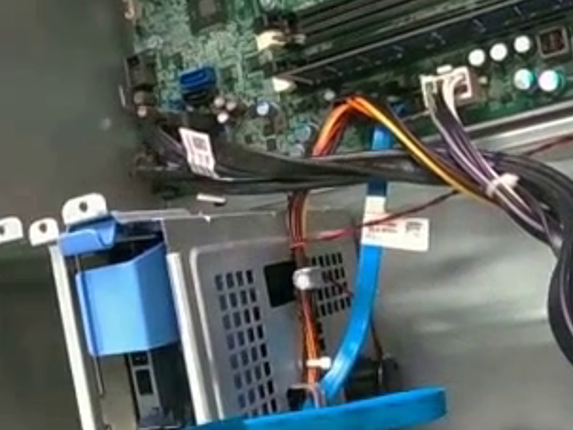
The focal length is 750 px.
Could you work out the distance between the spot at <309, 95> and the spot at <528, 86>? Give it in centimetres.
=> 9.7cm
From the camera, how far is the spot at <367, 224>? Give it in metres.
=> 0.278m
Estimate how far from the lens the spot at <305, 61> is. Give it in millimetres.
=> 336mm
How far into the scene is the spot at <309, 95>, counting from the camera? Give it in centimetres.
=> 34.3cm
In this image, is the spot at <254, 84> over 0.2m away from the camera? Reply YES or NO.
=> YES
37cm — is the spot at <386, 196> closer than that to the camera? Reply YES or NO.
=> YES
